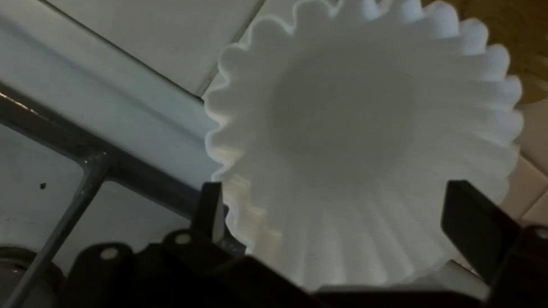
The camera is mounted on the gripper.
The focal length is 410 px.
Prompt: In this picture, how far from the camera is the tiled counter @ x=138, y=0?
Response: Maybe 7.4 inches.

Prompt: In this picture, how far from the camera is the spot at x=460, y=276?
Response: Maybe 12.0 inches.

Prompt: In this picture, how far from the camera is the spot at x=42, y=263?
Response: Maybe 8.3 inches.

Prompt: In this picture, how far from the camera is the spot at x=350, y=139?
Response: Maybe 8.8 inches.

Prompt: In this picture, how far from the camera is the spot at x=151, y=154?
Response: Maybe 8.8 inches.

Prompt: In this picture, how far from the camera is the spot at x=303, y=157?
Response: Maybe 8.7 inches.

